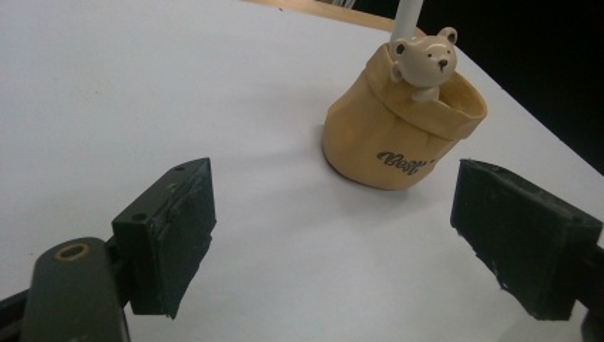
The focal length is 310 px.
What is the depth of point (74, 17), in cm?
20.7
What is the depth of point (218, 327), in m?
0.12
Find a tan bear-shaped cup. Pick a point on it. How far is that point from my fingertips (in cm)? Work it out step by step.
Where the fingertips would meet: pixel (330, 188), depth ≈ 11.2 cm
Tan bear-shaped cup: pixel (412, 109), depth ≈ 16.8 cm
Ahead = object depth − fingertip depth = 16.8 − 11.2 = 5.6 cm
Right of the fingertips ≈ 5.0 cm
Down from the fingertips ≈ -4.0 cm
Distance = √(ahead² + right² + down²) = √(5.6² + 5.0² + (-4.0)²) = 8.5 cm
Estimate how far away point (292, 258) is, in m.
0.16
